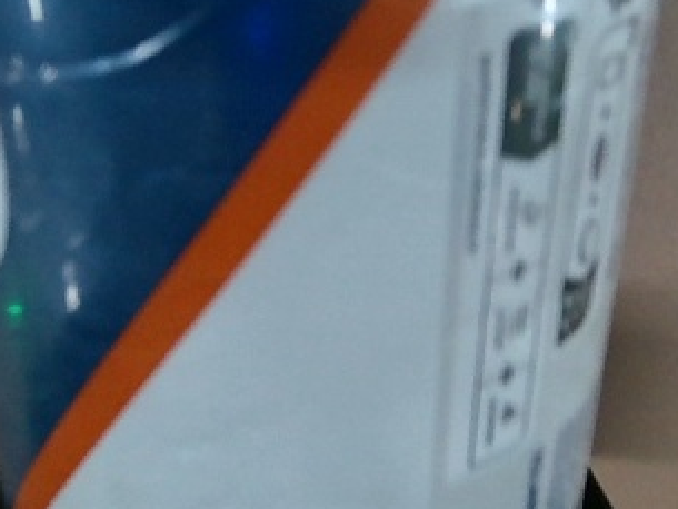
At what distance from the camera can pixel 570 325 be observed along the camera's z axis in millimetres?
105

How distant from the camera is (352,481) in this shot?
0.314ft

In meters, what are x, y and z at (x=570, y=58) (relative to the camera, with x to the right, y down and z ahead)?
(0.025, -0.021, 0.091)

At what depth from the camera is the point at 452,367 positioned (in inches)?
3.75

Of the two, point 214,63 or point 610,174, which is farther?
point 610,174

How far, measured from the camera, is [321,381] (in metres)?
0.091

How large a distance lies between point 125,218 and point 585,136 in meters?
0.051

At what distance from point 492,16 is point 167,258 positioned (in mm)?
40

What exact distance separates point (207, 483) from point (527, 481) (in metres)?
0.040

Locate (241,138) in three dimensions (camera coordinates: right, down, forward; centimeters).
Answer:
(-0.9, -1.1, 8.3)

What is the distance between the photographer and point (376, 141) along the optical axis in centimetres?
8.3

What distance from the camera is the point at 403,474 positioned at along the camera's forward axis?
9.7 cm

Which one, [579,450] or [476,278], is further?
[579,450]

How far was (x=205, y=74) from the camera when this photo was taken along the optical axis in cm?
8.1

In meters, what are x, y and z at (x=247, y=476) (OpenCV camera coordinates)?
(-0.010, 0.023, 0.094)

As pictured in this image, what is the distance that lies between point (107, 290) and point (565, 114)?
0.052 meters

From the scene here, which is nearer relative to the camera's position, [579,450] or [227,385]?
[227,385]

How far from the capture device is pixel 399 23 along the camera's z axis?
8.1 cm

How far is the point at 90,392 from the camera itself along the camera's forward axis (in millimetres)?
95

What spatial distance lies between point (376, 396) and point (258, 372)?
13 mm
